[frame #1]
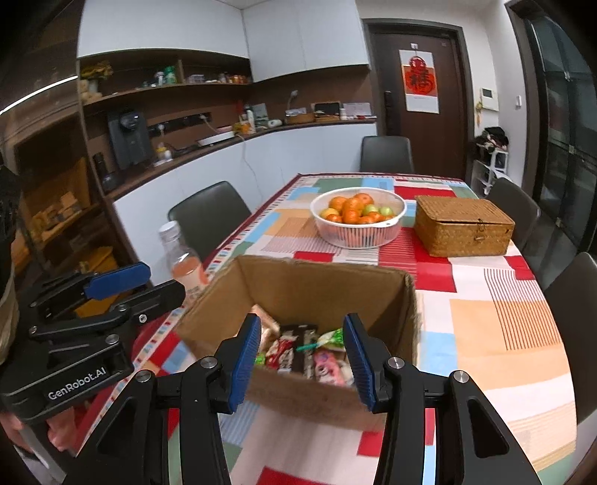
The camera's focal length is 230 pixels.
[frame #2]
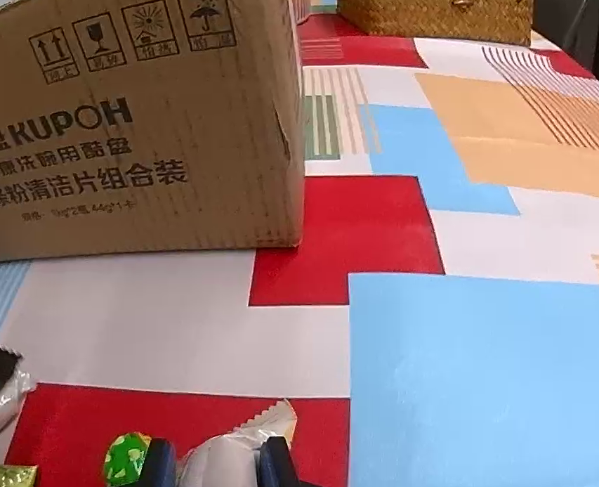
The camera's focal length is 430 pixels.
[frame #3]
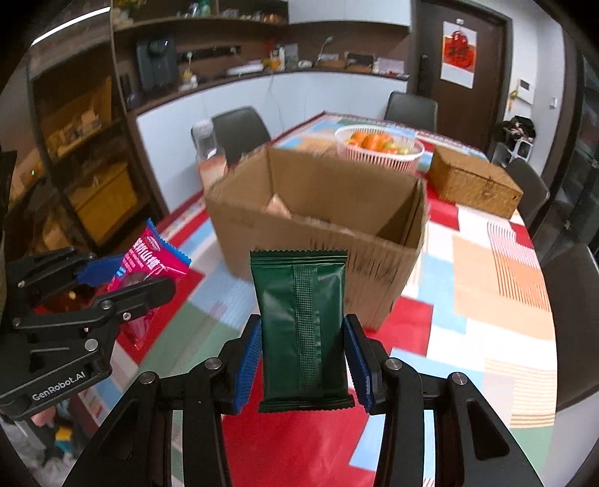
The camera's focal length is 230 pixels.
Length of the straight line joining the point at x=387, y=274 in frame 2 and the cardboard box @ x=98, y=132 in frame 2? Roughly 14.8 centimetres
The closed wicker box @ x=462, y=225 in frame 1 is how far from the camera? Roughly 41.2 centimetres
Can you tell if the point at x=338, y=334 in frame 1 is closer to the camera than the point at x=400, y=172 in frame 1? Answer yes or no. Yes
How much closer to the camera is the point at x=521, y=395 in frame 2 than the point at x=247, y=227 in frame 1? 55.6 centimetres
